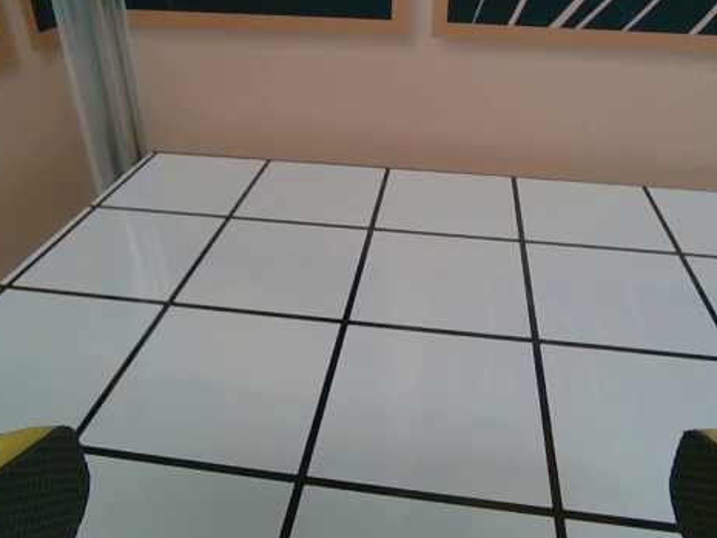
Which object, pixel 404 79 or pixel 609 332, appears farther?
pixel 404 79

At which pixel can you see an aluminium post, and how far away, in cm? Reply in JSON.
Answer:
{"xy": [88, 16], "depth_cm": 45.3}

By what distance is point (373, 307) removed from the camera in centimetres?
33.9

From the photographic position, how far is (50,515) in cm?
8.8

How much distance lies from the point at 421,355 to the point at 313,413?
0.06 metres

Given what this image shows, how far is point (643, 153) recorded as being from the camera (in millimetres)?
468

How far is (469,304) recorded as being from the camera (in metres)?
0.34

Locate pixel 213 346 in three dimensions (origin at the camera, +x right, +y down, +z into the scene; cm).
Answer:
(-7.3, 3.9, 31.3)

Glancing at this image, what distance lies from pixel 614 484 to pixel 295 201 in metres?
0.28

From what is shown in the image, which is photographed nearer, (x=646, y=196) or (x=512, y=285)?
(x=512, y=285)

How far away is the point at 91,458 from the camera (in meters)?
0.26

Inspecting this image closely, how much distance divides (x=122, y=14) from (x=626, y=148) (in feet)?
1.35

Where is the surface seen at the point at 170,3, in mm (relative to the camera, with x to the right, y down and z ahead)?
(-147, -208, 468)

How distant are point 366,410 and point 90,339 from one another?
14.9 cm

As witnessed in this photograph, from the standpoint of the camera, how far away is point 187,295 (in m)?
0.35

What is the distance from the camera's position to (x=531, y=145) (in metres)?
0.48

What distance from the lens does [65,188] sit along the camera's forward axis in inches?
18.51
